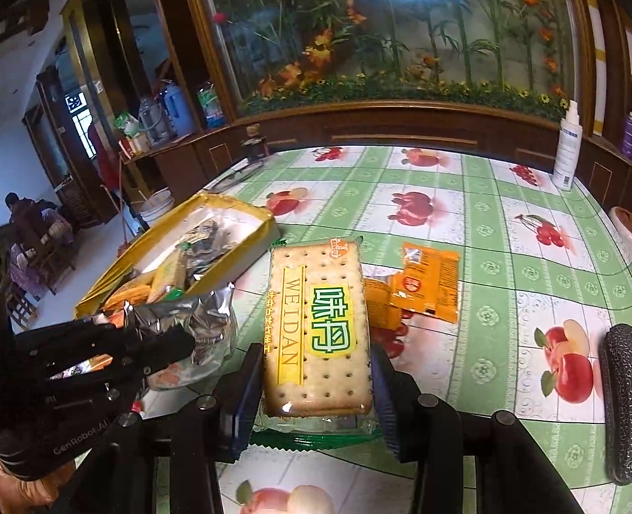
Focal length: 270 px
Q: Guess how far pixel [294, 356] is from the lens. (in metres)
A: 0.109 metres
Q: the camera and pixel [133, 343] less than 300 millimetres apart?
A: yes
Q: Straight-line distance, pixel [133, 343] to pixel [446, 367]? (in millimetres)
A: 226 millimetres
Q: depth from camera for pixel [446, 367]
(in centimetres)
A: 19.1 centimetres
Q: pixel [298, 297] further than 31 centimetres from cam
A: no
